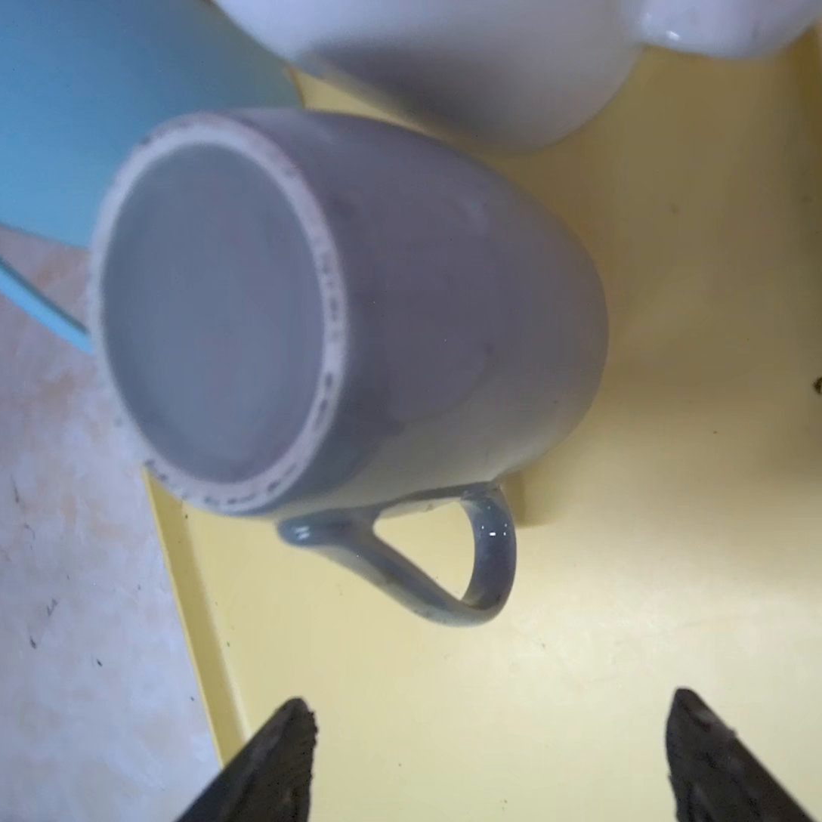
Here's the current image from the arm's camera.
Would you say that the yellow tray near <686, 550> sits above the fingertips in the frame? Yes
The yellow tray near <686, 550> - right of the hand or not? Yes
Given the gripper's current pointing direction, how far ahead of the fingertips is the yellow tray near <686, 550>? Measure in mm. 55 millimeters
